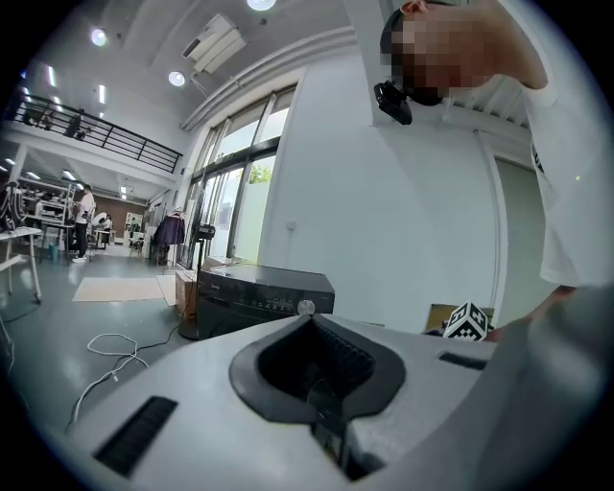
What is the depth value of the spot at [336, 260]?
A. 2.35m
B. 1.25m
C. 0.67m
B
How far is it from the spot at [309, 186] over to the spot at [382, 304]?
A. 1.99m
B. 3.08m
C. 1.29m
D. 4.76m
C
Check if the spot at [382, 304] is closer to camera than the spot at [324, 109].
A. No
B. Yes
B
